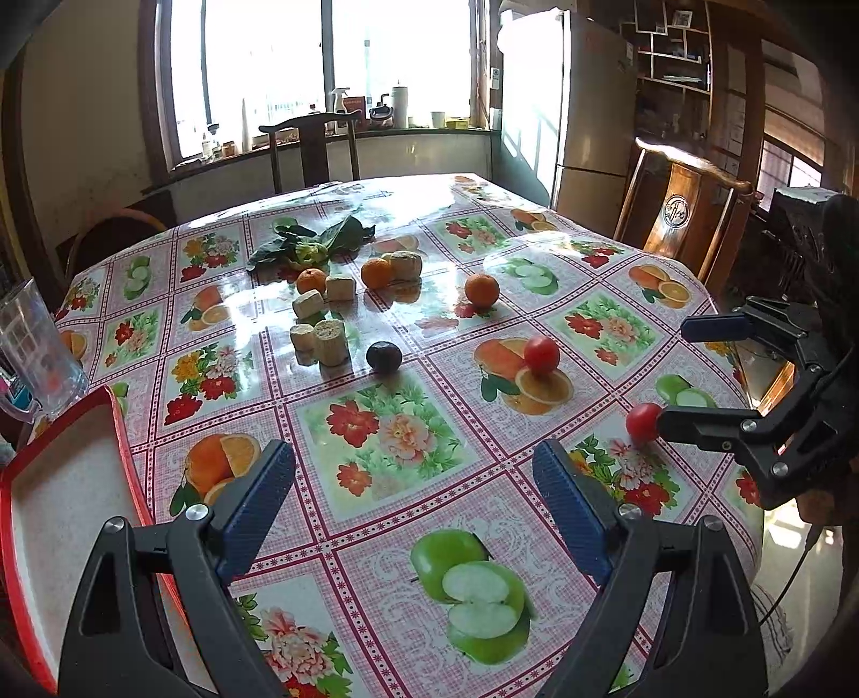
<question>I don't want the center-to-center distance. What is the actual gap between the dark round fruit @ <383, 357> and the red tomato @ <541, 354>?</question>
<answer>Approx. 9.9 centimeters.</answer>
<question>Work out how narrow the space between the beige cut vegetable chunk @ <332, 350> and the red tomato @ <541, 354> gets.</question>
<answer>Approx. 14.5 centimeters.</answer>
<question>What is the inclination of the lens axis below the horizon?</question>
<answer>Approx. 42°.</answer>
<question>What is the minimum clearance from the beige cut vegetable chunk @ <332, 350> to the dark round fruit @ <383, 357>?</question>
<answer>Approx. 1.9 centimeters.</answer>
